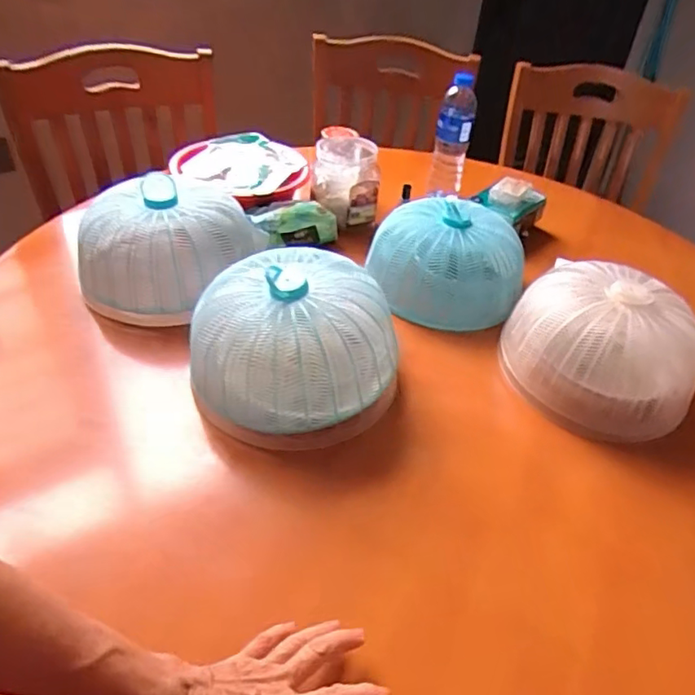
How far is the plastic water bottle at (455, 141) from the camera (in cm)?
109.3
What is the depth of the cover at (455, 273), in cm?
86.8
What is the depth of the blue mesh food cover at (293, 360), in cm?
66.1
